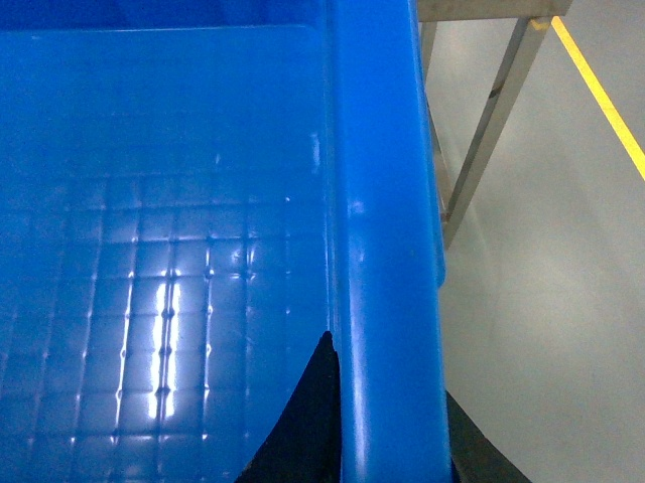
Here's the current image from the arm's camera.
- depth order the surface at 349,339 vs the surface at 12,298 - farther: surface at 12,298
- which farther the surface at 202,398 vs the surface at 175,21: surface at 175,21
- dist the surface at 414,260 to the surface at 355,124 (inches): 1.0
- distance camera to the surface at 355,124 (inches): 2.8
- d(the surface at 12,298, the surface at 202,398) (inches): 4.8
